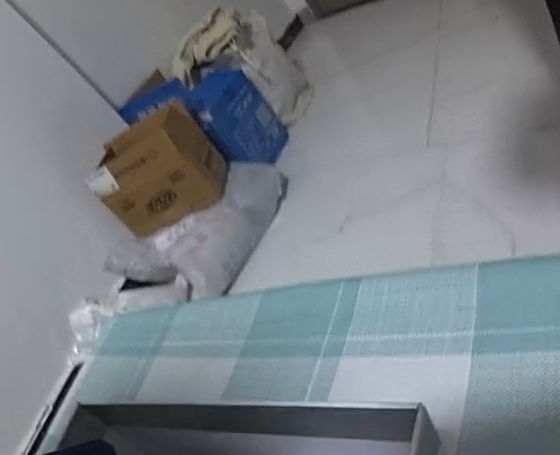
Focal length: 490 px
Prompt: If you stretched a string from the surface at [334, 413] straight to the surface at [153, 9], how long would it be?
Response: 166.0 cm.

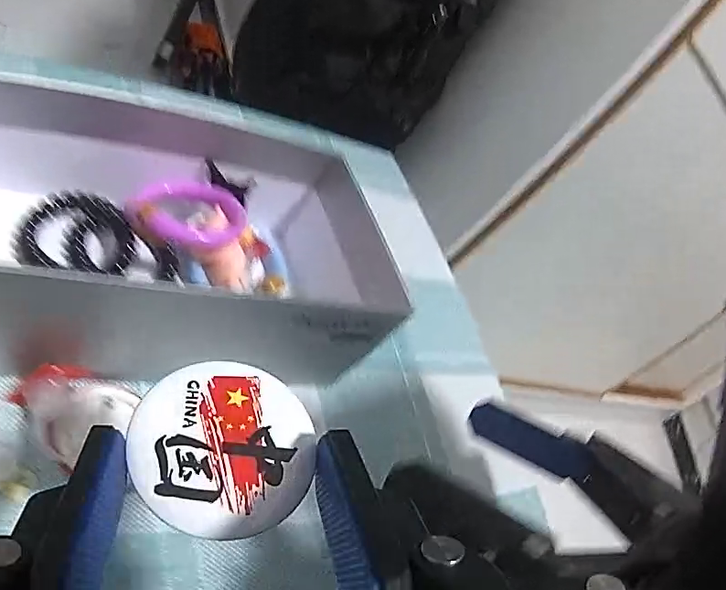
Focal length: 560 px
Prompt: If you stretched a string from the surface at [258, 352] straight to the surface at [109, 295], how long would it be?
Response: 7.1 cm.

